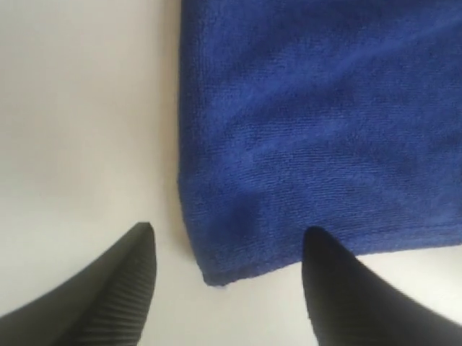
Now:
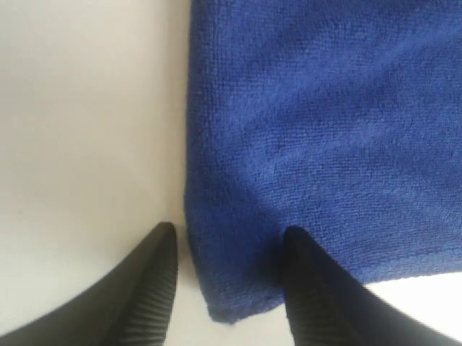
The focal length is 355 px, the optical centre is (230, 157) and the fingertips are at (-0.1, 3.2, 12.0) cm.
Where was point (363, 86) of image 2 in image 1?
[324, 88]
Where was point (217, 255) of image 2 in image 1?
[207, 229]
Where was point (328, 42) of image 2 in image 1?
[292, 54]
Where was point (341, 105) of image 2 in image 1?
[307, 104]
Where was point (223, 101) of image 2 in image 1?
[208, 101]
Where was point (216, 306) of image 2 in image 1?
[209, 272]
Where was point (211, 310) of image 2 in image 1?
[205, 275]
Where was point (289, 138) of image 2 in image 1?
[264, 131]
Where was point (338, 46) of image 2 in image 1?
[300, 57]
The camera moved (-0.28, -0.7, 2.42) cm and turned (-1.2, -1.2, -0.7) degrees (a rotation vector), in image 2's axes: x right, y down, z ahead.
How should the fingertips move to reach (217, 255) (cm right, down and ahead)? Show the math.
In image 1: (207, 229)
Lens distortion: small
Corrected for the turn = (207, 229) rotated by (1.2, 1.2, 0.7) degrees = (214, 221)
Shift in y = 221 - 255 = -34 px
Pixels from centre = 221 - 157 = 64 px
Depth = (focal length * move down - pixels from centre * move ahead) / shift = (355 * (-0.7) - 64 * 2.42) / (-34) = (-248.5 - 154.88) / (-34) = -403.38 / (-34) = 11.9 cm
Right of the camera = (x - centre x) * depth / focal length = (217 - 230) * 11.9 / 355 = -0.4 cm
Down from the camera = (y - centre y) * depth / focal length = (255 - 157) * 11.9 / 355 = 3.3 cm
Offset = (right, down, depth) - fingertips = (-0.4, 3.3, 11.9) - (-0.1, 3.2, 12.0) = (-0.3, 0.1, -0.1) cm
If I closed now, would that point be between the fingertips? yes
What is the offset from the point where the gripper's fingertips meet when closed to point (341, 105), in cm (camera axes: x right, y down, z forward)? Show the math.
In image 1: (307, 104)
Lens distortion: small
Corrected for the turn = (307, 104) rotated by (1.2, 1.2, 0.7) degrees = (316, 97)
Shift in x = 316 - 341 = -25 px
Pixels from centre = 316 - 230 = 86 px
Depth = (focal length * move right - pixels from centre * move ahead) / shift = (355 * (-0.28) - 86 * 2.42) / (-25) = (-99.4 - 208.12) / (-25) = -307.52 / (-25) = 12.3 cm
Right of the camera = (x - centre x) * depth / focal length = (341 - 230) * 12.3 / 355 = 3.8 cm
Down from the camera = (y - centre y) * depth / focal length = (105 - 157) * 12.3 / 355 = -1.8 cm
Offset = (right, down, depth) - fingertips = (3.8, -1.8, 12.3) - (-0.1, 3.2, 12.0) = (3.9, -5.0, 0.3) cm
If I closed now, would that point be between the fingertips? no
